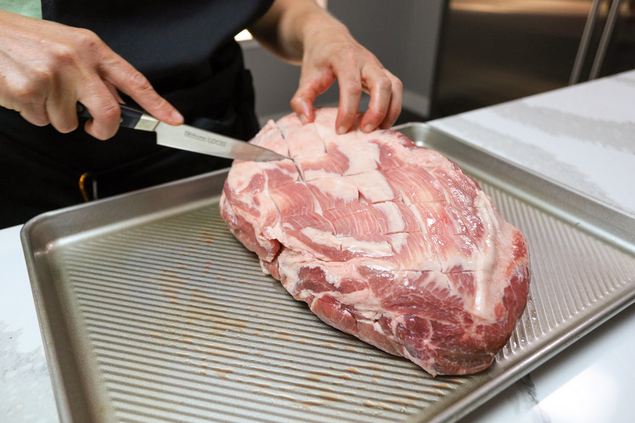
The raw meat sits 426 mm from the camera.
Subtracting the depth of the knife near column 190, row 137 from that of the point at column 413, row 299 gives -103 mm.
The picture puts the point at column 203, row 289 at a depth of 470 mm.
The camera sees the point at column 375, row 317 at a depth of 411 mm.
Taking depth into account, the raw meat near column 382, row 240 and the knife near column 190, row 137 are 203 mm apart.
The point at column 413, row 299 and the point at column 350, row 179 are 135 mm apart.
